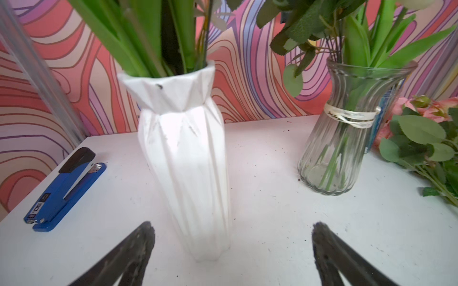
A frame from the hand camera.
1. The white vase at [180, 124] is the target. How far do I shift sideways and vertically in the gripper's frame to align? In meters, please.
left: 0.035, then up: 0.046
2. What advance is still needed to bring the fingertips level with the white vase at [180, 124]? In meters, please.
0.045
